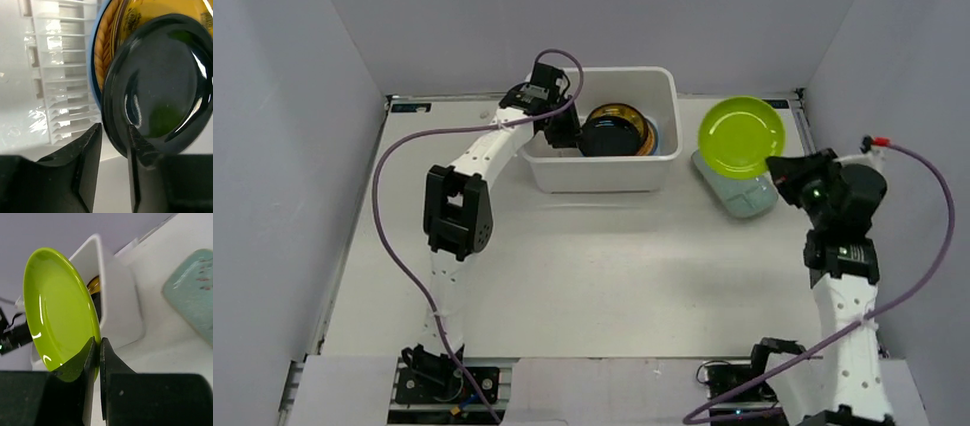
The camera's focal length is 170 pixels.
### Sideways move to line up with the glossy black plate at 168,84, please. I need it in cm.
About 5.6 centimetres right, I think.

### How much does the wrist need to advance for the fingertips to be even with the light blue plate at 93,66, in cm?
About 5.7 centimetres.

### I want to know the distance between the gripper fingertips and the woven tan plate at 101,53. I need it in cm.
7.0 centimetres in a straight line.

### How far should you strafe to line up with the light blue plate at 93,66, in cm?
Estimate: 2.1 centimetres left.

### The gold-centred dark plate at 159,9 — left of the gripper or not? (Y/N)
N

